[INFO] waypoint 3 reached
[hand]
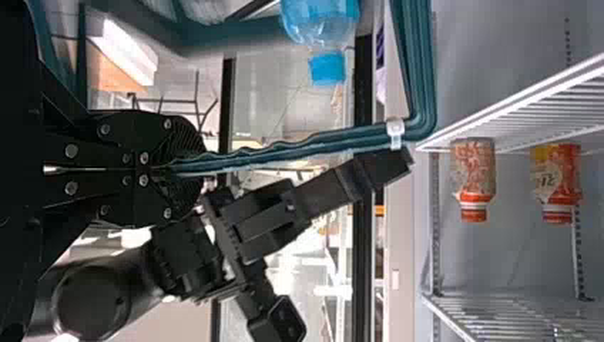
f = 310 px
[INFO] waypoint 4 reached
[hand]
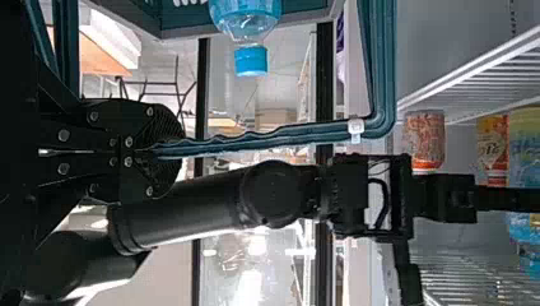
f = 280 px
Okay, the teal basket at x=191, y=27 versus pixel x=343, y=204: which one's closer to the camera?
pixel x=343, y=204

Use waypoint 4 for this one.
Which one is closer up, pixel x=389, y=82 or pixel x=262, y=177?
pixel x=389, y=82

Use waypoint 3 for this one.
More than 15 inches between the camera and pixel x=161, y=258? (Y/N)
N

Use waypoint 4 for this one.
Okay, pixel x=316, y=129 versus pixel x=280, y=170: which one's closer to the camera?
pixel x=316, y=129

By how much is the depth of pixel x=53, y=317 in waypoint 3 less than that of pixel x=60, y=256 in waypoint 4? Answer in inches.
1.7 inches

